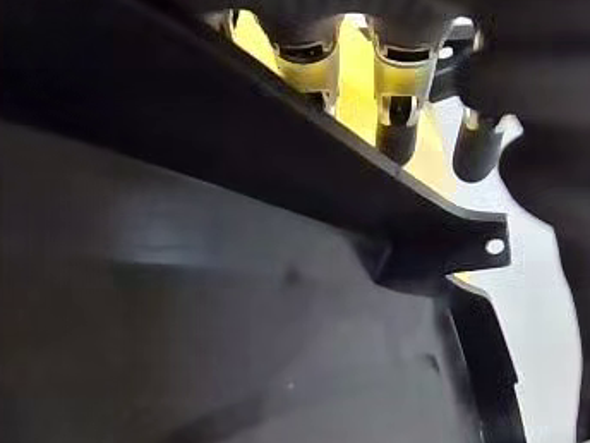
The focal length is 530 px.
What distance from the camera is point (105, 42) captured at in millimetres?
113

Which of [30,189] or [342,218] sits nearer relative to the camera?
[30,189]

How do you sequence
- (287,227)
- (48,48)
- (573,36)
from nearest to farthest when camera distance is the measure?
1. (573,36)
2. (48,48)
3. (287,227)

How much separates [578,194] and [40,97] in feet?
0.38

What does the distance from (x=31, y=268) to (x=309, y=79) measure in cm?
8.3

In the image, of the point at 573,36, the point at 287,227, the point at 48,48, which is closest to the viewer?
the point at 573,36

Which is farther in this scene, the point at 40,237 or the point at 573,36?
the point at 40,237

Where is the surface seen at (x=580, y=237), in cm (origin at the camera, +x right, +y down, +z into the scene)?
(3.2, 0.2, 5.8)

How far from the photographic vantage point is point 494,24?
56 millimetres

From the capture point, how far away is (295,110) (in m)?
0.14

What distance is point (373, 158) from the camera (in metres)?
0.16

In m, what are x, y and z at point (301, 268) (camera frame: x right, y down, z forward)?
(0.002, 0.018, 0.201)

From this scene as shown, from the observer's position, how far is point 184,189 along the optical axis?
17.0 centimetres

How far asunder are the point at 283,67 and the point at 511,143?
8.7cm

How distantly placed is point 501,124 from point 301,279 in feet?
0.30

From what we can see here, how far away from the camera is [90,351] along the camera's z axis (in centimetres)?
14.0

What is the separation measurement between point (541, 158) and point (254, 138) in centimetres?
10.1

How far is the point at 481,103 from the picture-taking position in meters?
0.06

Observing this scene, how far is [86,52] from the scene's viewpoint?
0.381ft

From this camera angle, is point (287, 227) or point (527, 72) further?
point (287, 227)

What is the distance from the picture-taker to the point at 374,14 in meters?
0.10

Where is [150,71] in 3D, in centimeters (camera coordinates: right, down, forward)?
(-3.0, -3.1, 12.2)

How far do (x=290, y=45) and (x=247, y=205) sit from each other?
0.07 meters
